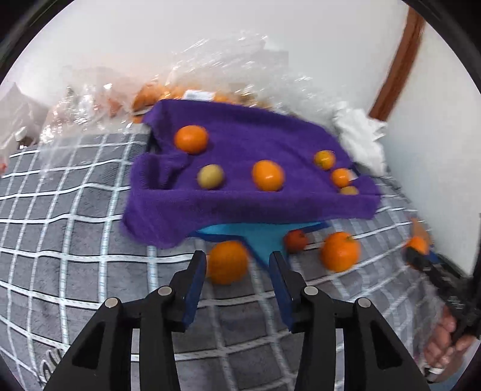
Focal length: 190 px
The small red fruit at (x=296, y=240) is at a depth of 16 cm.
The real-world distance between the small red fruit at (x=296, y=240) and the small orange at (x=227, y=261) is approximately 7 cm.
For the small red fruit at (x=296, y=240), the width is 2 cm.
